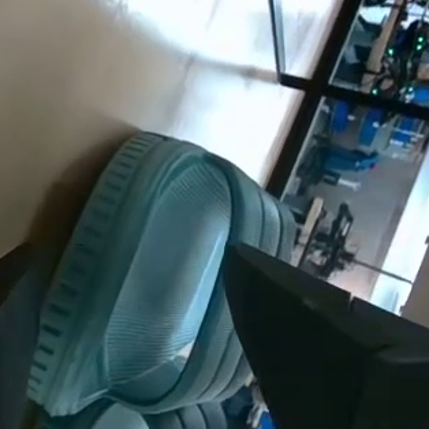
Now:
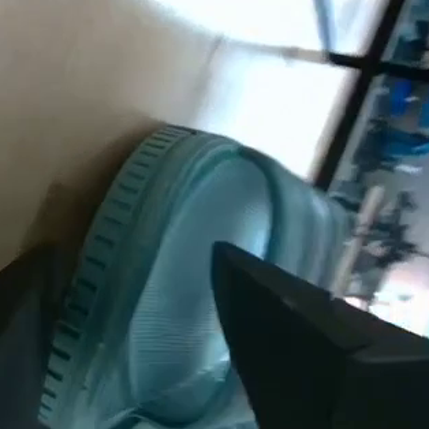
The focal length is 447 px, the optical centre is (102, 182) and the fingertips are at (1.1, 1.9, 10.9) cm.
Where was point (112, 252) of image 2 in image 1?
[99, 242]
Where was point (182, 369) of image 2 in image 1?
[147, 357]
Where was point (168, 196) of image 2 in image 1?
[147, 193]
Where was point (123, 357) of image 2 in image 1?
[101, 342]
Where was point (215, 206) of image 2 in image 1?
[183, 206]
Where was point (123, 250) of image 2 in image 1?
[109, 241]
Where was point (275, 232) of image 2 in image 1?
[233, 234]
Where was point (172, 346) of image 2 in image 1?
[139, 335]
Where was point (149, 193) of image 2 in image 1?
[131, 190]
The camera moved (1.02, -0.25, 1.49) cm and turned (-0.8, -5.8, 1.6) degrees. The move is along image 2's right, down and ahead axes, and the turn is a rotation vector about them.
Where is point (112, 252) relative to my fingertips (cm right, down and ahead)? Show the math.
Same point in image 1: (99, 242)
Lens distortion: small
Without the rotation = (99, 242) rotated by (0.8, 5.8, -1.6) degrees = (146, 235)
Disparity in x = 146 - 112 = 34 px
Pixels from centre = 146 - 102 = 44 px
Depth = (focal length * move right - pixels from centre * move ahead) / disparity = (447 * 1.02 - 44 * 1.49) / 34 = (455.94 - 65.56) / 34 = 390.38 / 34 = 11.5 cm
Right of the camera = (x - centre x) * depth / focal length = (112 - 102) * 11.5 / 447 = 0.3 cm
Down from the camera = (y - centre y) * depth / focal length = (252 - 182) * 11.5 / 447 = 1.8 cm
Offset = (right, down, depth) - fingertips = (0.3, 1.8, 11.5) - (1.1, 1.9, 10.9) = (-0.8, -0.1, 0.6) cm
Between the fingers? maybe
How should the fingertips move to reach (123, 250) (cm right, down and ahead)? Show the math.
Same point in image 1: (109, 241)
Lens distortion: small
Without the rotation = (109, 241) rotated by (0.8, 5.8, -1.6) degrees = (156, 234)
Disparity in x = 156 - 123 = 33 px
Pixels from centre = 156 - 102 = 54 px
Depth = (focal length * move right - pixels from centre * move ahead) / disparity = (447 * 1.02 - 54 * 1.49) / 33 = (455.94 - 80.46) / 33 = 375.48 / 33 = 11.4 cm
Right of the camera = (x - centre x) * depth / focal length = (123 - 102) * 11.4 / 447 = 0.5 cm
Down from the camera = (y - centre y) * depth / focal length = (250 - 182) * 11.4 / 447 = 1.7 cm
Offset = (right, down, depth) - fingertips = (0.5, 1.7, 11.4) - (1.1, 1.9, 10.9) = (-0.6, -0.2, 0.5) cm
Between the fingers? yes
